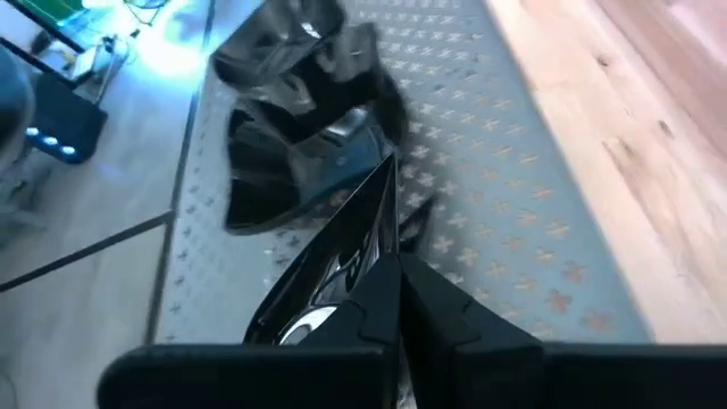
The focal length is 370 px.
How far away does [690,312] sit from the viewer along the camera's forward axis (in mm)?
208

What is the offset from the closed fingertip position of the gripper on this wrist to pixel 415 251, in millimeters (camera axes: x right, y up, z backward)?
(10, 1, -42)

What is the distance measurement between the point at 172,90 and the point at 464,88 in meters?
3.06

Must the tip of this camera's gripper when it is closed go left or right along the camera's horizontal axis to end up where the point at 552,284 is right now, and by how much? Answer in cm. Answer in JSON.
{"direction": "right", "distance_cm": 5.3}

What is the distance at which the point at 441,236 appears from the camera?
14.9 cm

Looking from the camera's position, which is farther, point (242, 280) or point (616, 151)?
point (616, 151)

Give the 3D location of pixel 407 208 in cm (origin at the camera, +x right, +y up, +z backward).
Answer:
(1.8, 0.0, -16.3)

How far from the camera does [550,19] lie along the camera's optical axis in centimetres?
34.0

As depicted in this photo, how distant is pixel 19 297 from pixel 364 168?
3220 millimetres

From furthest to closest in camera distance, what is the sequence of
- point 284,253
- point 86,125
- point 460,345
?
point 86,125
point 284,253
point 460,345

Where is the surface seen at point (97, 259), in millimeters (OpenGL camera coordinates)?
(-1589, -305, -2155)

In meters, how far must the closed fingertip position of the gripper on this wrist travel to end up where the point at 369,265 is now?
0.01

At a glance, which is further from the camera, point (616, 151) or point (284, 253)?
point (616, 151)

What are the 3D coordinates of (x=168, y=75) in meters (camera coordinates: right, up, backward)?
(-1.555, 1.045, -2.879)

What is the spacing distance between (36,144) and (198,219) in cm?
345.0

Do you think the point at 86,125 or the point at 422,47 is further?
the point at 86,125

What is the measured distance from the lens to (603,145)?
26.9 centimetres

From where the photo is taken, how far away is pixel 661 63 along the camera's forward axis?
27.6cm

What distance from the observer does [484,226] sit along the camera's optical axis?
143mm

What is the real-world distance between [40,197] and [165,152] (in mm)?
1534

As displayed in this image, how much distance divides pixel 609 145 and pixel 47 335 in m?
2.75

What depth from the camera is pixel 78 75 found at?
3308 millimetres

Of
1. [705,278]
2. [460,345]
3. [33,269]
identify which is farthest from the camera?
[33,269]

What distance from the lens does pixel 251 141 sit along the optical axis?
0.20 m

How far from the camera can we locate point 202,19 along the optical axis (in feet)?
10.00

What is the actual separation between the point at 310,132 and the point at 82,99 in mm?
3668

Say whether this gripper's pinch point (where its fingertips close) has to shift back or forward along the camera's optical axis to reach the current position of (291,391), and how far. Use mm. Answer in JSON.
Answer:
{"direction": "back", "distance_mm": 73}
